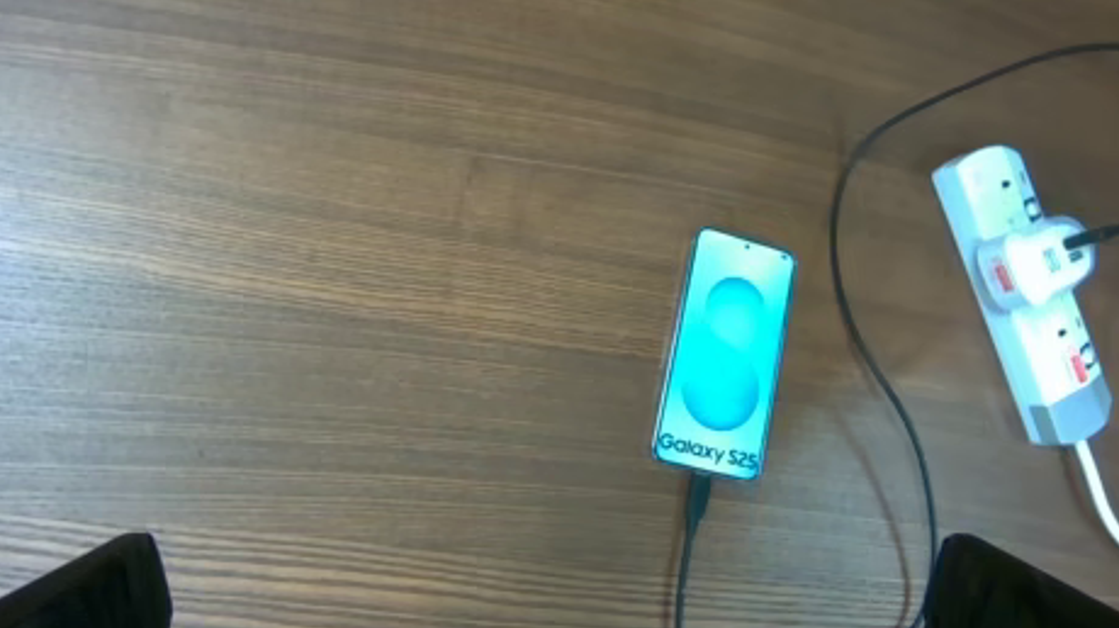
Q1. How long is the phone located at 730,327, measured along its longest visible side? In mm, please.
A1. 143 millimeters.

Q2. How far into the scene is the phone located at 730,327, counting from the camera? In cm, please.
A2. 48.5 centimeters.

